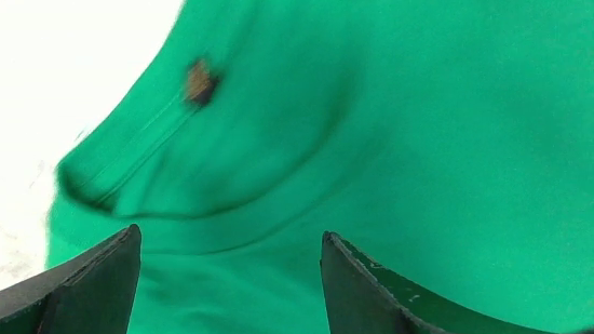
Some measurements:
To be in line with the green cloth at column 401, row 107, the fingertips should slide 0.069 m right.
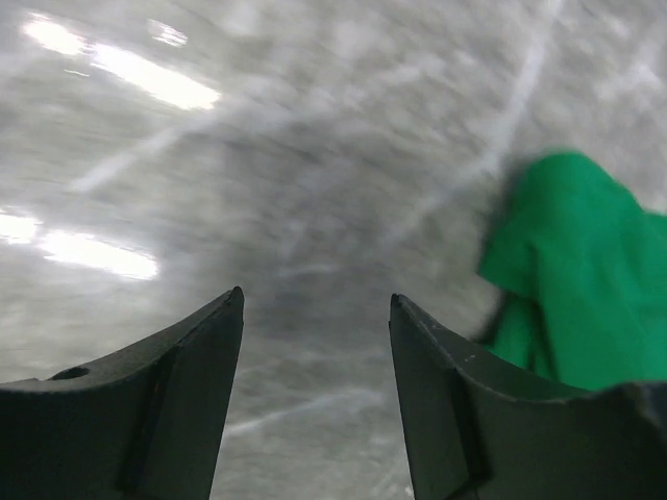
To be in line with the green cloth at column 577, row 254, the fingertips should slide 0.103 m right.
